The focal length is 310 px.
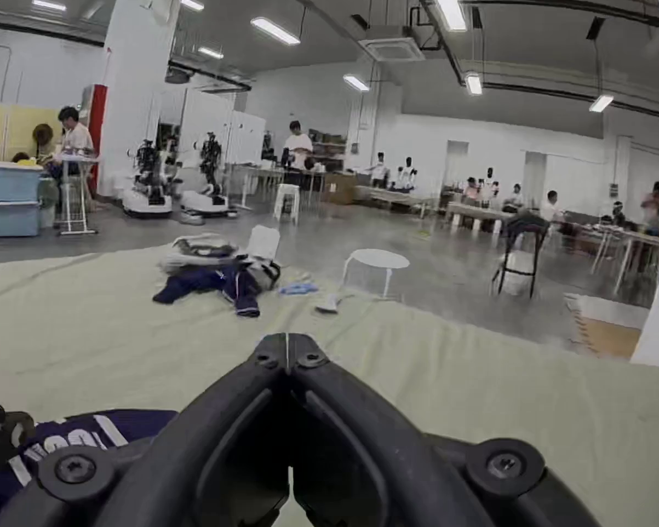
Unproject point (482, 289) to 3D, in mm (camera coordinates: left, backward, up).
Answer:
(-1489, -2858, -302)

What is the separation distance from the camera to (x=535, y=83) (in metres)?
6.839

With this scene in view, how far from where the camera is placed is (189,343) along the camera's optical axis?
0.626 metres

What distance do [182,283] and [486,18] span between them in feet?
29.045

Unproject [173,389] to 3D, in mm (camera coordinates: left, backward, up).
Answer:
(264, -486, -237)

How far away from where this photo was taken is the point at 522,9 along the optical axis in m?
4.720

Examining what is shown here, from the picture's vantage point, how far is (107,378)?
450 millimetres

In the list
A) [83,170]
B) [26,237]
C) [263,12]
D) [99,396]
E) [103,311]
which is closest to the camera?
[99,396]

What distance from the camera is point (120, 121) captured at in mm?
3383

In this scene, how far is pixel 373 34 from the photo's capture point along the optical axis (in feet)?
15.270

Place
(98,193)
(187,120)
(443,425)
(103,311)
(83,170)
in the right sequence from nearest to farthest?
(443,425), (103,311), (83,170), (98,193), (187,120)

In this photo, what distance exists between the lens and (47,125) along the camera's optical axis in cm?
311.8

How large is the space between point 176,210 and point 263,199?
2.812 meters

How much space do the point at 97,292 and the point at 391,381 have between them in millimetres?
784

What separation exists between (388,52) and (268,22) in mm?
2403

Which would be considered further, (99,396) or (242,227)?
(242,227)

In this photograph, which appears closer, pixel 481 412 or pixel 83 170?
pixel 481 412

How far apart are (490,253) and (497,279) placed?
1.500 meters

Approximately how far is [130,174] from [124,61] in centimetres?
170.4

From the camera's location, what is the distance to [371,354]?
2.377 ft

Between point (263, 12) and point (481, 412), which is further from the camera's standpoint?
point (263, 12)

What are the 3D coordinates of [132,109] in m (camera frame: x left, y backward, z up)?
(2.812, -3.442, 2.107)

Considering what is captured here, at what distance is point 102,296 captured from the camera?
2.278ft
